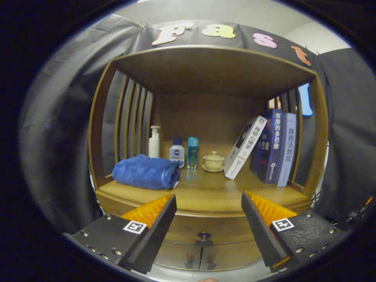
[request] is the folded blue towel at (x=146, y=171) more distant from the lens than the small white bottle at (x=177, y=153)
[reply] no
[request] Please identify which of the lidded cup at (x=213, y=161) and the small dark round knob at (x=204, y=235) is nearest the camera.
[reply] the small dark round knob
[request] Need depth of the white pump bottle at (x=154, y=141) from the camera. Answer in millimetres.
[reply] ~498 mm
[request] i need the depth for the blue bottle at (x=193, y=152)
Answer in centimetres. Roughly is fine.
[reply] ~48 cm
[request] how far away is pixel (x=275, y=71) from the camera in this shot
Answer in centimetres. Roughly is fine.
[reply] ~23 cm
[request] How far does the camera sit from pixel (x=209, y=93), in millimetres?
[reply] ~537 mm
